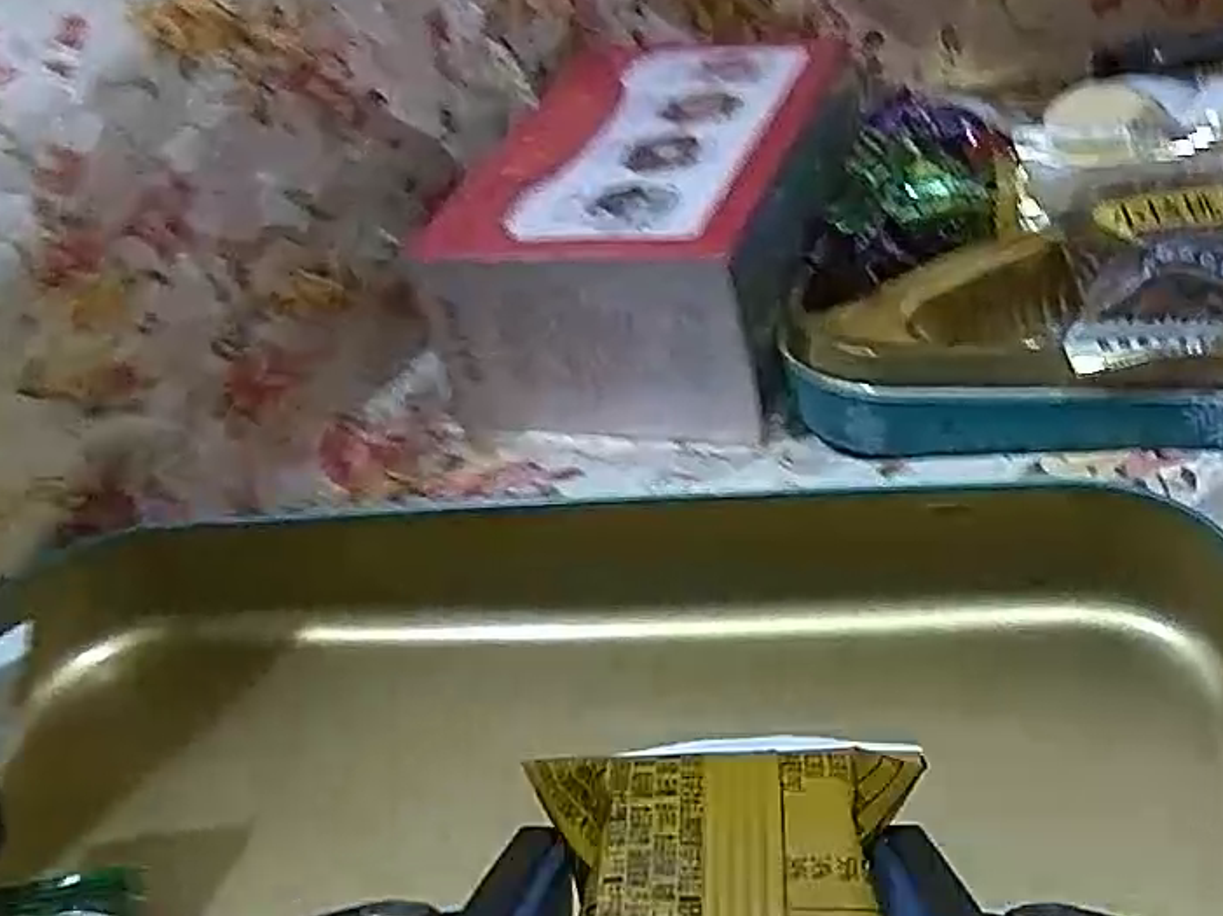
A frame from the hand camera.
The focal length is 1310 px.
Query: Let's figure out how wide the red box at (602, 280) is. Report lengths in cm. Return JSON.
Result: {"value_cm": 10.9}
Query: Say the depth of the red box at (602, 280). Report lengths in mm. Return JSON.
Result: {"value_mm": 338}
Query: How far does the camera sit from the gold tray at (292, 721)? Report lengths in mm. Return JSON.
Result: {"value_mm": 299}
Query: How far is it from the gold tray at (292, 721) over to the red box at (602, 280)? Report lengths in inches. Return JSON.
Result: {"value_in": 5.5}
